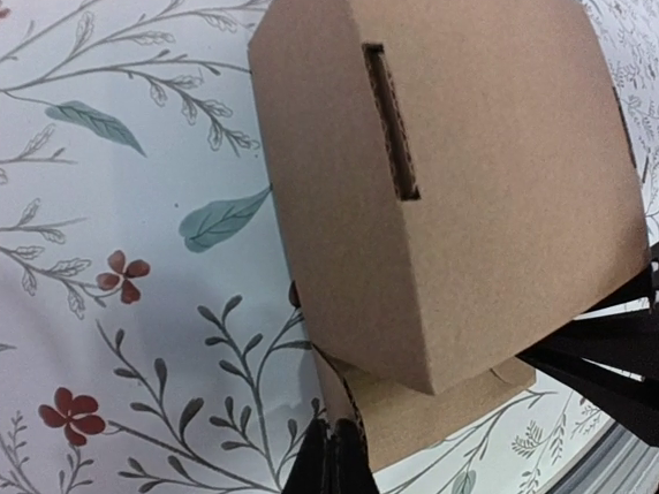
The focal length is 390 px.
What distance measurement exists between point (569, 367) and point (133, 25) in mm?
199

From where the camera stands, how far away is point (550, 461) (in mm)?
177

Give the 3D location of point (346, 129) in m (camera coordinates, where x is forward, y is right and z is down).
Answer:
(0.075, 0.003, -0.023)

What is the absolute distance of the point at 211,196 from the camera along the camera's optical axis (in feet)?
0.371

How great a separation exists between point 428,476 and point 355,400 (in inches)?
2.24

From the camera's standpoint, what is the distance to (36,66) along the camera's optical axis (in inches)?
3.54

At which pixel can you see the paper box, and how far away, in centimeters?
[483,195], 7.3 centimeters

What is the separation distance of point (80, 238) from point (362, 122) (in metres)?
0.084

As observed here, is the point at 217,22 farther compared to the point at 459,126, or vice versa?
the point at 217,22

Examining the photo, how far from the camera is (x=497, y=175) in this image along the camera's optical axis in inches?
2.96

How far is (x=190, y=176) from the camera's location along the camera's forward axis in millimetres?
111

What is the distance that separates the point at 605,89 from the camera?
0.104 metres

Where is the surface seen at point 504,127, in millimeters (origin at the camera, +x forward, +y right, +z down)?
(78, 38, -26)

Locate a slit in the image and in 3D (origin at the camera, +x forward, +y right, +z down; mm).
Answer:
(391, 119), at (67, 11, -23)

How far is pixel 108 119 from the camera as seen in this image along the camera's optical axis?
101 millimetres

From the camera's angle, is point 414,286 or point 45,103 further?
point 45,103

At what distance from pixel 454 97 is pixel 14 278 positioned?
12.3cm

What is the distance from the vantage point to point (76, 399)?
93 mm
